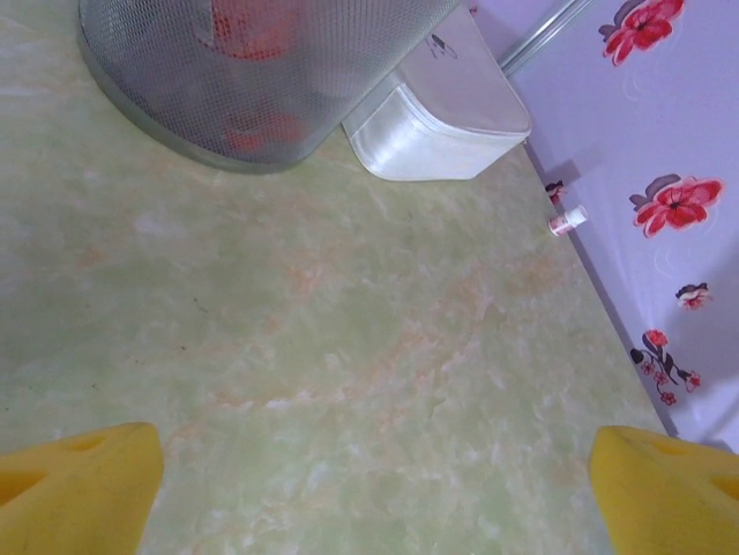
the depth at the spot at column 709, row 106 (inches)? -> 25.0 in
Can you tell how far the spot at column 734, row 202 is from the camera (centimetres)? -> 62.2 cm
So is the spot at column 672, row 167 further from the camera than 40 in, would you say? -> no
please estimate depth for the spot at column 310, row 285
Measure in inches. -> 14.5 in
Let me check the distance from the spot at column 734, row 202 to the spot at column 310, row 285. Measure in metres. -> 0.619 m
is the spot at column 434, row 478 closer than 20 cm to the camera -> no
